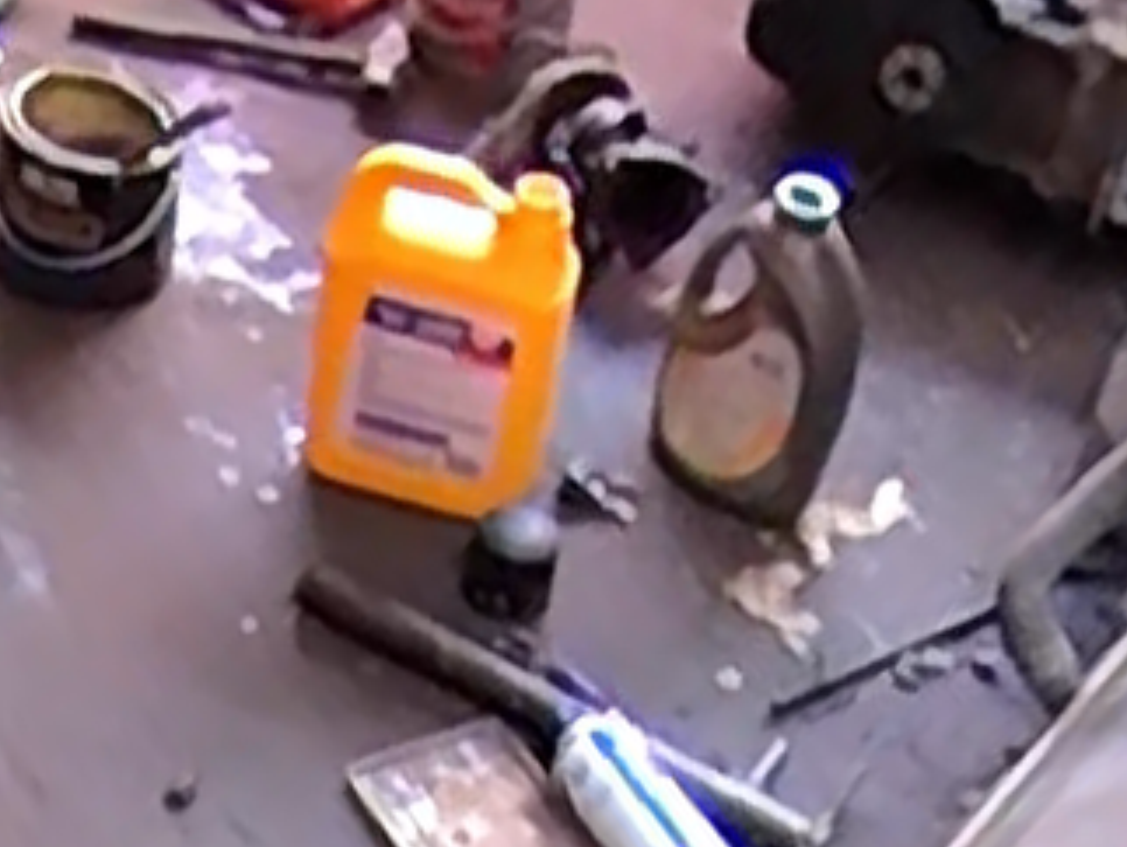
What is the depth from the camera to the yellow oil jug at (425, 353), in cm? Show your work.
Opposite edges: (471, 161), (402, 504)
Physical span across the line of sight ≈ 26.9 cm
Apparent span = √((471 − 402)² + (504 − 161)²) = 350 px
Focal length ≈ 2350 px
Depth = focal length × physical span / apparent span = 2350 × 26.9 / 350 = 180.6 cm
